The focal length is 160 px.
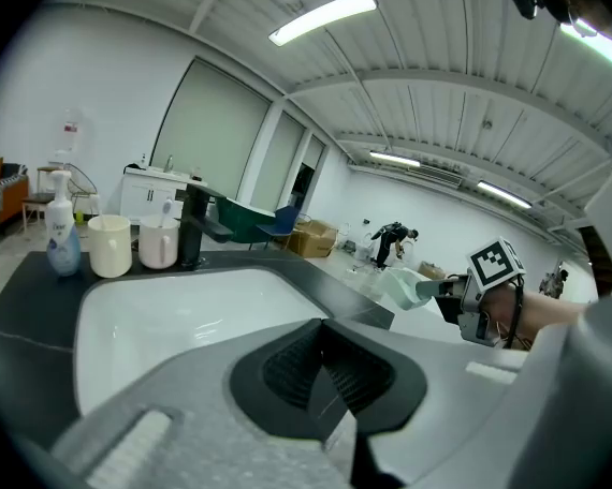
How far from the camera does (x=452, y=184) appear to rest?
2702mm

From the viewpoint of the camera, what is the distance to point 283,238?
9.657ft

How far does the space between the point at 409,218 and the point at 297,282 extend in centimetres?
452.0

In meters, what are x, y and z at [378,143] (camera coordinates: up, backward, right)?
(2.194, -2.924, 1.522)

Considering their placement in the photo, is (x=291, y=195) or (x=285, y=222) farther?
(x=291, y=195)

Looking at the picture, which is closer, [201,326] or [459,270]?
[201,326]

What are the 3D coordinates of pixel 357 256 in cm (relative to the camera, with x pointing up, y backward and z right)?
(-34.3, -427.7, 139.1)

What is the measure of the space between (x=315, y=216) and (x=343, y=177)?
63.15 inches

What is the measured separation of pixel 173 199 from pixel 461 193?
5492mm

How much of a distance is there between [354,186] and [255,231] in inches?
148.61

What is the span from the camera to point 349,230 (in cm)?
496.2

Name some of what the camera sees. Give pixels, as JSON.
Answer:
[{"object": "dish", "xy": [404, 287]}]

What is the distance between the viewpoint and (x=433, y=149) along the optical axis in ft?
7.360

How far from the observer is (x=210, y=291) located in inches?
12.04

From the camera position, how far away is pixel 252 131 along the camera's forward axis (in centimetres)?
255.8

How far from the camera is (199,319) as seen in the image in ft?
0.765

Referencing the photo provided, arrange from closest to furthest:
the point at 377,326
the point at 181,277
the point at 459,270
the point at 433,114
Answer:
the point at 181,277 < the point at 377,326 < the point at 433,114 < the point at 459,270

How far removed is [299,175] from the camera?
394.4 centimetres
